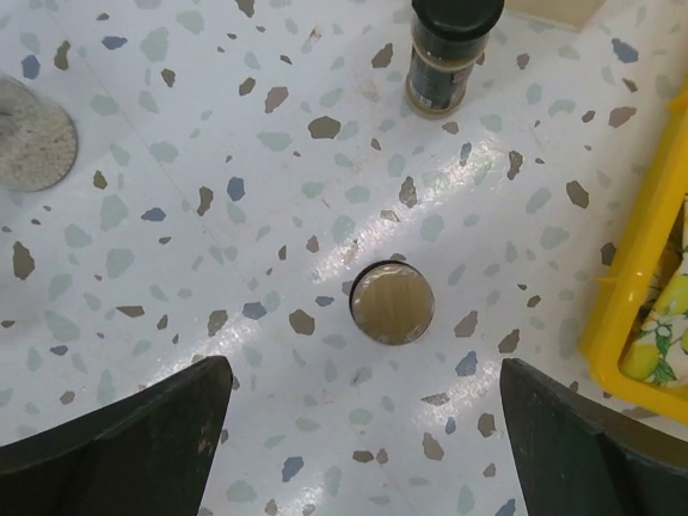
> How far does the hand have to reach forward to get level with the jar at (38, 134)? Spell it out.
seventeen centimetres
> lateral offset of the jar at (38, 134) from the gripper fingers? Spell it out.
twenty centimetres to the left
